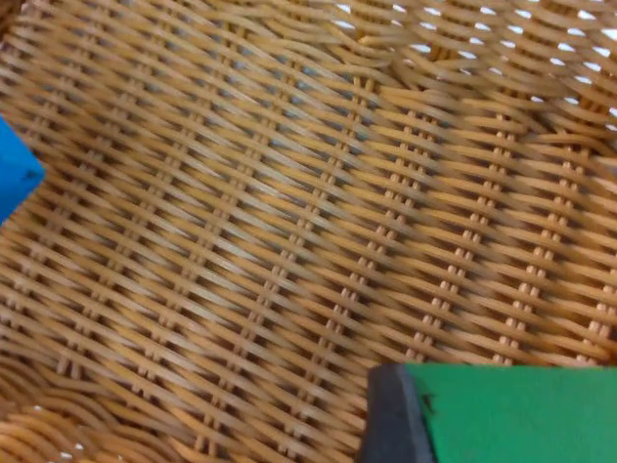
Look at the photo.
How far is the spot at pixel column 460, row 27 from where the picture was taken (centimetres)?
17.4 cm.
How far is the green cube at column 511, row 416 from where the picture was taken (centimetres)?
9.0 cm.
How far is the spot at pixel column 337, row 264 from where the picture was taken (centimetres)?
18.3 cm.
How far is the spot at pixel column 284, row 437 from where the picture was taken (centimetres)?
17.1 cm.
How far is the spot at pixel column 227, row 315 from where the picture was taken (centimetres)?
18.2 cm.
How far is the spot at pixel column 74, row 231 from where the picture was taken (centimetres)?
19.3 cm.
